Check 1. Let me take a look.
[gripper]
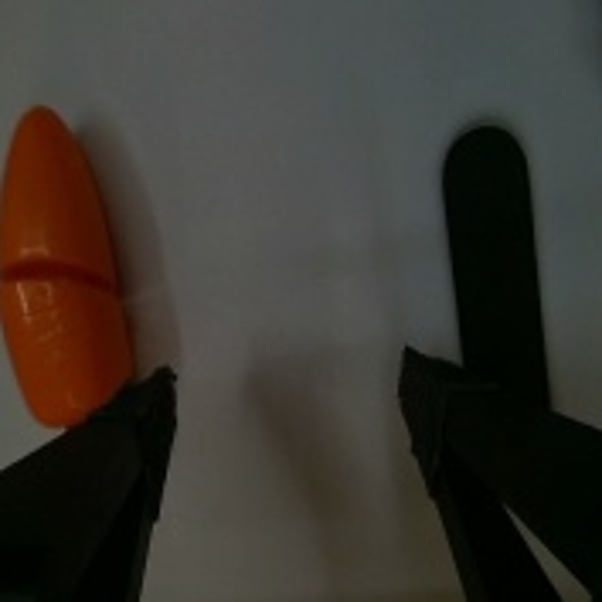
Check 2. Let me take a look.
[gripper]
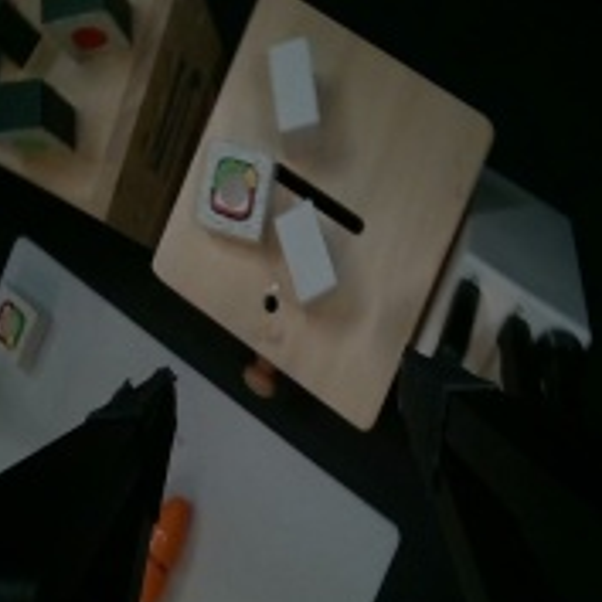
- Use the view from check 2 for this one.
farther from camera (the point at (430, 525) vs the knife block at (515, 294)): The point at (430, 525)
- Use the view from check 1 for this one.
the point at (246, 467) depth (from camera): 17cm
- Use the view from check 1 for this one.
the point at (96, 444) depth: 10cm
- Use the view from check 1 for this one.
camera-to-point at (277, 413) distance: 16cm
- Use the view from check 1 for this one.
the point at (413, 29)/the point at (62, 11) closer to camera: The point at (413, 29)
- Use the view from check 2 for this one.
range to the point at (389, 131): 28cm
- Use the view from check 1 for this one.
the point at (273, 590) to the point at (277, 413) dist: 4cm
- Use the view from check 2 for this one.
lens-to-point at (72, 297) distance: 39cm
